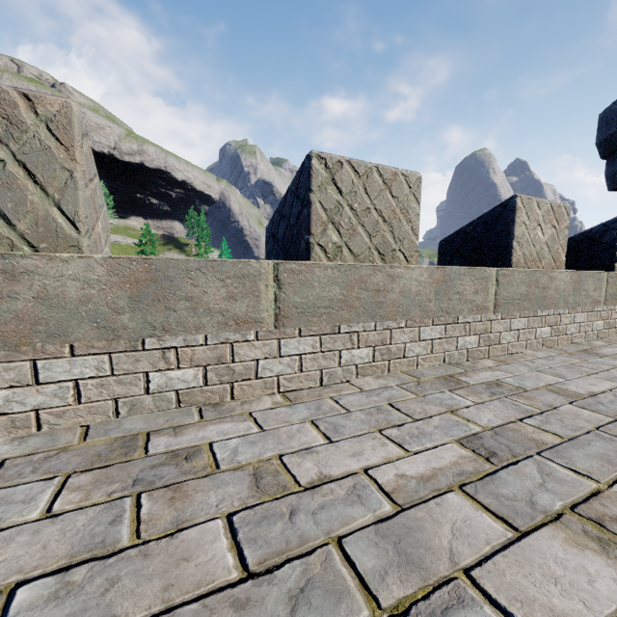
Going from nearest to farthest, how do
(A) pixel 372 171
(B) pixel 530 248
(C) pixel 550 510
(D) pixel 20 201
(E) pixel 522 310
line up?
(C) pixel 550 510
(D) pixel 20 201
(A) pixel 372 171
(E) pixel 522 310
(B) pixel 530 248

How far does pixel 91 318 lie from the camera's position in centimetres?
187

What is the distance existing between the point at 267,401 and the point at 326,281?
3.46 ft

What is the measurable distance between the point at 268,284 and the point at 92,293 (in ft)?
3.66

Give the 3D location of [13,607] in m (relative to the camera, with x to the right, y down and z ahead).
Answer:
(-0.83, 0.85, 0.87)

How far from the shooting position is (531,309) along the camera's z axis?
393 cm

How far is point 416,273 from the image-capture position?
2998 mm

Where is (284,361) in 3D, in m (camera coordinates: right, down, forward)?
(-0.19, 0.42, 2.48)

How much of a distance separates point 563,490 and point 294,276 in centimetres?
195

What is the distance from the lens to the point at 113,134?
208 ft

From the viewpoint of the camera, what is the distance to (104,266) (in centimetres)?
187

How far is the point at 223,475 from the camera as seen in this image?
4.85 ft

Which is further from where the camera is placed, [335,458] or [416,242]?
[416,242]

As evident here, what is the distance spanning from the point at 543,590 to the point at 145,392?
2144mm

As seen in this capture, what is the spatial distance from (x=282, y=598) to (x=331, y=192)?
2.71 metres

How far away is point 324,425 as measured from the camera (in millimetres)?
1955

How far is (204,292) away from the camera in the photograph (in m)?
2.15

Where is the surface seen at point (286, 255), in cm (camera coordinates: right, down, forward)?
(-23, -55, 321)

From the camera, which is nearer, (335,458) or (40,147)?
(335,458)

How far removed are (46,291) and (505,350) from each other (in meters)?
4.45

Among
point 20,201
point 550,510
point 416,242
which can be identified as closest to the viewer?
point 550,510

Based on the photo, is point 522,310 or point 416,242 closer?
point 416,242

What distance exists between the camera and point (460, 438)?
1.88m
